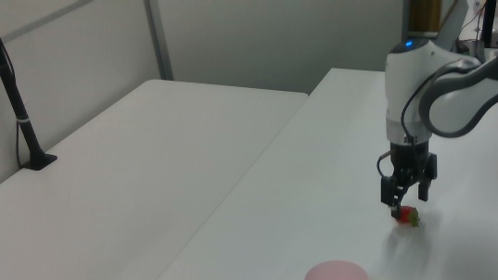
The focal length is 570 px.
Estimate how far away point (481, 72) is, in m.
0.881
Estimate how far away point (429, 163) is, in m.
1.167
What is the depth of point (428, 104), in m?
0.927
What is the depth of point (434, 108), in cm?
92.0
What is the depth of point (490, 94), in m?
0.890
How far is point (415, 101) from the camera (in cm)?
101.7
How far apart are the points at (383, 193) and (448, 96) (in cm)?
27.5
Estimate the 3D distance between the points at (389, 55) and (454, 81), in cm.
14.7
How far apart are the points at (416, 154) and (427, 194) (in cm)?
14.5
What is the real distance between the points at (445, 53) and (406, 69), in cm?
7.4
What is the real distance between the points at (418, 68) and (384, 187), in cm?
24.5
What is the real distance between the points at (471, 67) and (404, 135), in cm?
16.8
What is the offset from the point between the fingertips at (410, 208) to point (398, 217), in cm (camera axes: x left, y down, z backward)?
3.1, 2.0, 3.1
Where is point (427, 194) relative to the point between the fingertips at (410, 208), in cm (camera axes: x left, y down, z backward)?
-3.8, -3.0, -0.5
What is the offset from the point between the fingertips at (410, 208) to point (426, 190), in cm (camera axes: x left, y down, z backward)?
-3.3, -3.7, 0.1
